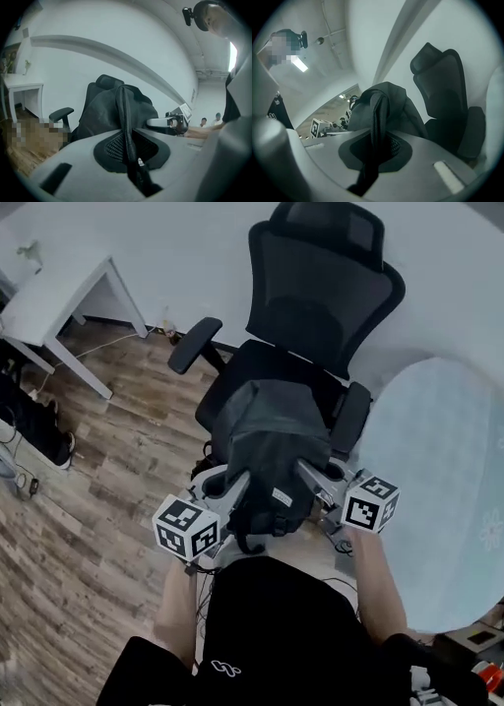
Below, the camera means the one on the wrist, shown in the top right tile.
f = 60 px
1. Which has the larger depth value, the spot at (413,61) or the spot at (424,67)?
The spot at (413,61)
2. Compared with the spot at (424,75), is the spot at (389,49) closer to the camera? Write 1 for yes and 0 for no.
0
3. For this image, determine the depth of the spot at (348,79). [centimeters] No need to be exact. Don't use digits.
Two hundred fifty-five centimetres
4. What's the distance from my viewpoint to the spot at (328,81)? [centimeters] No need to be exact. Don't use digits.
Two hundred thirty centimetres
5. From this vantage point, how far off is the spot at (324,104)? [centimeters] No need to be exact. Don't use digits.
Two hundred twelve centimetres
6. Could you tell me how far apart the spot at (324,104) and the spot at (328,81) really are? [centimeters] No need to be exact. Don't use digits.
One hundred six centimetres
